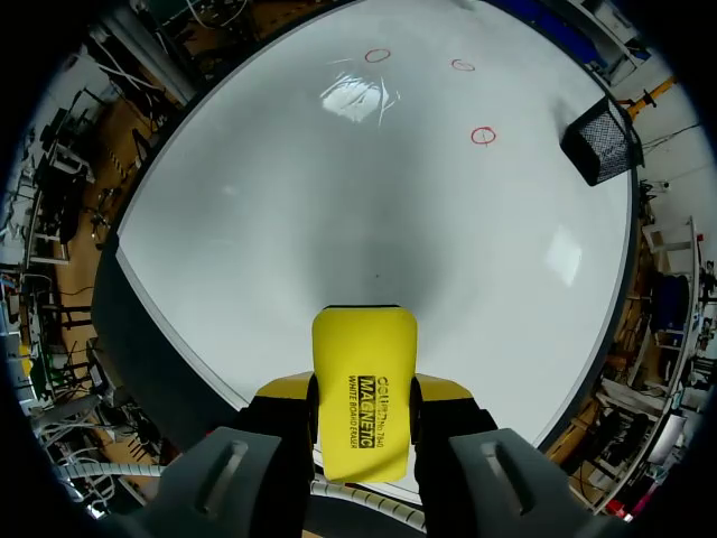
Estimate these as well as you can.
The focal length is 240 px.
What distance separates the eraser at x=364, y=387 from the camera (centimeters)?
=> 9.2 centimeters.
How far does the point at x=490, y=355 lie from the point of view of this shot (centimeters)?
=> 17.3 centimeters.
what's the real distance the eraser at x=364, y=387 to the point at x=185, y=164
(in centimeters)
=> 27.3 centimeters.
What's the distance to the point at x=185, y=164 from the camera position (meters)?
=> 0.182 meters.
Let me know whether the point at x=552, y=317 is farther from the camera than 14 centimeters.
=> Yes.
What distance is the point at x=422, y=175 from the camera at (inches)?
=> 7.1 inches.
